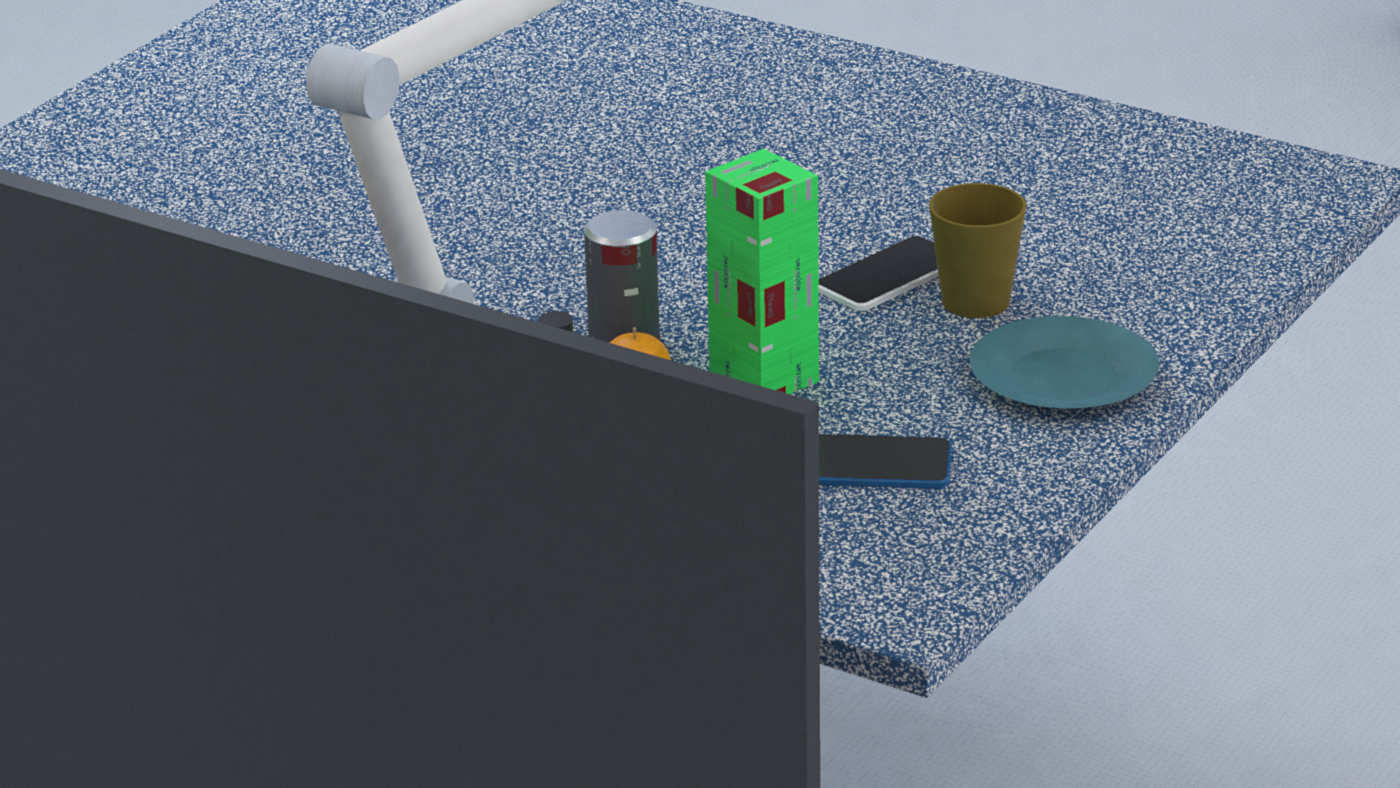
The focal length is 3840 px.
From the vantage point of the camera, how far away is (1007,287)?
3.56 metres

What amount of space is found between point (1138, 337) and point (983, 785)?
82.0 cm

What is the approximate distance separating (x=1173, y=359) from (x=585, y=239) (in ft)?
1.79

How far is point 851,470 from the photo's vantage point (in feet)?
10.86

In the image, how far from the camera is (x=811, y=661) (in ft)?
9.33

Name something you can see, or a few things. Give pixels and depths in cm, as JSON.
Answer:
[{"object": "cup", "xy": [976, 246], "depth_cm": 351.1}, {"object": "can", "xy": [621, 275], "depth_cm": 346.1}]

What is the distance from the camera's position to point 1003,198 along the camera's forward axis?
3.57 metres

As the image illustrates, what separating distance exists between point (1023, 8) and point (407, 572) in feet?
10.09

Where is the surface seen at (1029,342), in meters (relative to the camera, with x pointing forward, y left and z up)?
(3.501, -0.301, 0.047)

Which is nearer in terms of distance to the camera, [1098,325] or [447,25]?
[447,25]

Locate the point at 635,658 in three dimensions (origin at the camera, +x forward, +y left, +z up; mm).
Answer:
(2930, 49, -202)

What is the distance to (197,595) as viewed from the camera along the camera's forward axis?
3170mm

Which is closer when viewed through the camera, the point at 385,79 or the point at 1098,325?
the point at 385,79

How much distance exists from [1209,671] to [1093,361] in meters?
0.94

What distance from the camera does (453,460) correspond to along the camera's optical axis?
294.1 centimetres

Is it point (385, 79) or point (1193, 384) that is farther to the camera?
point (1193, 384)

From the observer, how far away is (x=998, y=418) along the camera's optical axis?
3.40 m

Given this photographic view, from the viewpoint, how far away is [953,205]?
3.58m
